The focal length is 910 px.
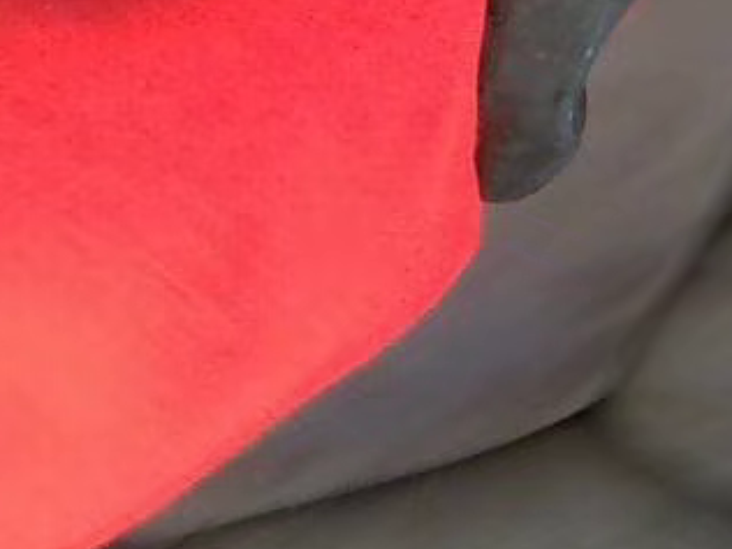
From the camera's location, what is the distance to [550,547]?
87.4 centimetres

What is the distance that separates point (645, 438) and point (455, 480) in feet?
0.618

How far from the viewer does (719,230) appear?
70.0 cm

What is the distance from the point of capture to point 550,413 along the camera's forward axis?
886 millimetres

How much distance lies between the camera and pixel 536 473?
893mm

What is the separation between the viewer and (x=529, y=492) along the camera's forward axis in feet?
2.901

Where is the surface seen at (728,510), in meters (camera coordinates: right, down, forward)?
(0.340, 0.220, 0.910)

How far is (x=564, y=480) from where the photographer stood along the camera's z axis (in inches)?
35.23

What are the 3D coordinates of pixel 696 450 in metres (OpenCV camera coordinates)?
(0.303, 0.160, 0.885)

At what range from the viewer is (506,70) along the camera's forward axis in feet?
0.218

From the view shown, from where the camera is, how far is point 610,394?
913 mm

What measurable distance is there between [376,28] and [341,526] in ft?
2.739

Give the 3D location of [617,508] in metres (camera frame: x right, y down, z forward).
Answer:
(0.232, 0.215, 0.892)

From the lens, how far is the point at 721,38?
53.8 centimetres
